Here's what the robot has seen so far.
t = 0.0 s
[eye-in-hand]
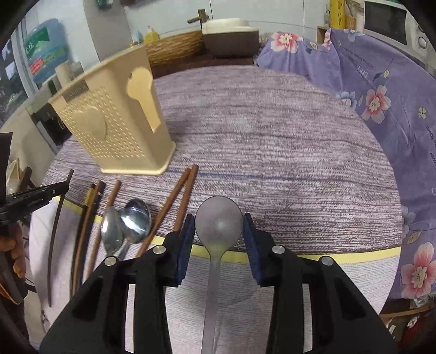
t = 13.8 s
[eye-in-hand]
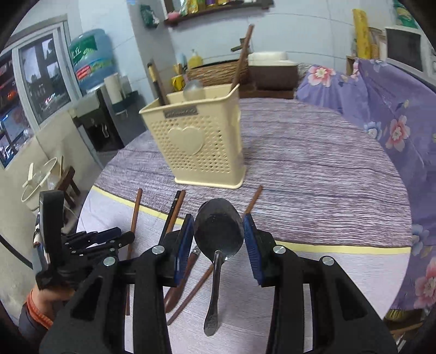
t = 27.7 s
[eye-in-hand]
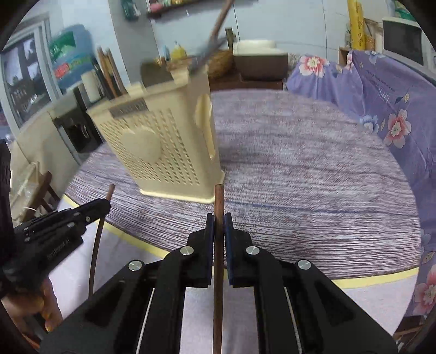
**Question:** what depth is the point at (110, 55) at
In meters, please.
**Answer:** 0.161 m.

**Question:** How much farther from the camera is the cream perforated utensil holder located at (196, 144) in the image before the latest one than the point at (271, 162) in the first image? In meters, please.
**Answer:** 0.034 m.

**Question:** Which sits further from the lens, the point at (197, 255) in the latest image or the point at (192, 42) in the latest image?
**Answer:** The point at (192, 42) in the latest image.

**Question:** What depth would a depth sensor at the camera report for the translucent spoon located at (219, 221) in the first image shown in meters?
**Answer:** 0.115 m.

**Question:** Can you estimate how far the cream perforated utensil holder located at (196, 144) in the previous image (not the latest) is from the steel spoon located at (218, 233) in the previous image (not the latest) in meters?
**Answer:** 0.155 m.

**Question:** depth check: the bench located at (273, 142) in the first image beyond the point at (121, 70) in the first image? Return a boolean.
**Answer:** True

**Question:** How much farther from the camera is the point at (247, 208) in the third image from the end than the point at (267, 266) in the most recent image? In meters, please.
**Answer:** 0.106 m.

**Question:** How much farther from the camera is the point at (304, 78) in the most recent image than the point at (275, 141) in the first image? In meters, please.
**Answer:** 0.316 m.

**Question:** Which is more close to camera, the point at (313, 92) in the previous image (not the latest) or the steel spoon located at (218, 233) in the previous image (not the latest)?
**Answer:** The steel spoon located at (218, 233) in the previous image (not the latest).

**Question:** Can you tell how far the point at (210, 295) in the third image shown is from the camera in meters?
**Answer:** 0.137 m.

